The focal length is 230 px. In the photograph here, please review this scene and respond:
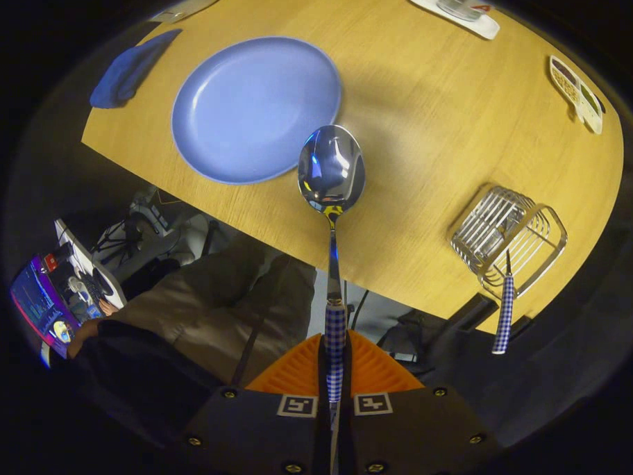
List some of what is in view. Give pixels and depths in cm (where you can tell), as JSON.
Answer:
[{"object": "checked-handled fork", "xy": [503, 312], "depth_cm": 14.3}, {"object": "spoon", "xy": [331, 168]}, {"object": "wire cutlery holder", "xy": [507, 237]}, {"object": "empty blue plate", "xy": [256, 110], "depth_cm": 20.8}, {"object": "wooden table", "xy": [442, 125], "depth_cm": 18.8}]

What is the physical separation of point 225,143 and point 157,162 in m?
0.134

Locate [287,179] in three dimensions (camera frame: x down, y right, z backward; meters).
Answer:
(-0.073, -0.032, -0.243)

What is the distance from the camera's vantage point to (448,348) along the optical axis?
34.60 inches

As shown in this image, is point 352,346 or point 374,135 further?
point 374,135

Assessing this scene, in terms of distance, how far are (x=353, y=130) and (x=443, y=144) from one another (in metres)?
0.098

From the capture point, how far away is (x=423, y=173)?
0.712 ft

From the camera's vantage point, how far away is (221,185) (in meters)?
0.260

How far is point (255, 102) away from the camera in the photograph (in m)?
0.203

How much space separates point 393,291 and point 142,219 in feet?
4.534

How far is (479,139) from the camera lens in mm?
184

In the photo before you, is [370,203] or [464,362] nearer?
[370,203]

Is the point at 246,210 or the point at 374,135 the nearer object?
the point at 374,135

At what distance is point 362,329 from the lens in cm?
127.5

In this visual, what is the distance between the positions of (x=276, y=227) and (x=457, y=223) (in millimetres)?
214

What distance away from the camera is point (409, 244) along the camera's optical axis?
0.251m

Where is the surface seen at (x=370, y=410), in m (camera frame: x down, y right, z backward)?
(0.068, 0.017, -0.054)

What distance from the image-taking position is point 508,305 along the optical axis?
0.469 feet
